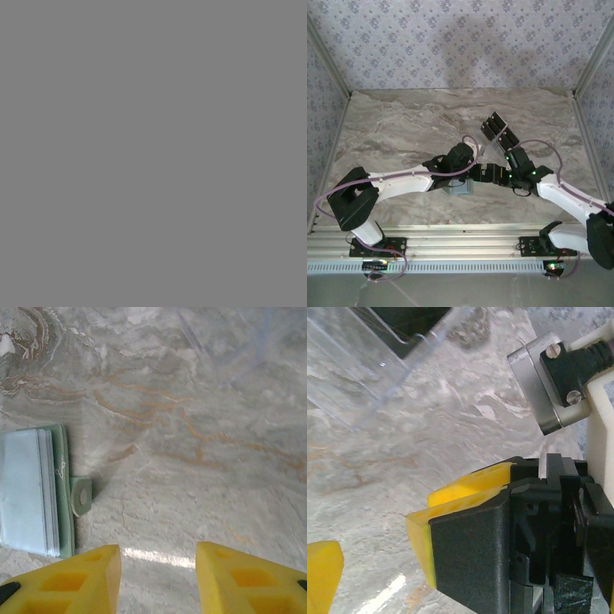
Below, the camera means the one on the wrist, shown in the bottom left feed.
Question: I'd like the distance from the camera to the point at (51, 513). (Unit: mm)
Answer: Roughly 185 mm

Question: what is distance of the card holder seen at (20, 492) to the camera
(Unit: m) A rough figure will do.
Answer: Roughly 0.19 m

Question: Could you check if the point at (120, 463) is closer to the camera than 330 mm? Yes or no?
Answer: Yes

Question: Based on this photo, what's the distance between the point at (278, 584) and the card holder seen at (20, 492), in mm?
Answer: Roughly 187 mm

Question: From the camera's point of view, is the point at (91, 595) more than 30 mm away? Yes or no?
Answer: Yes

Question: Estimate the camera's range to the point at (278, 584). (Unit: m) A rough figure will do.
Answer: Roughly 0.06 m

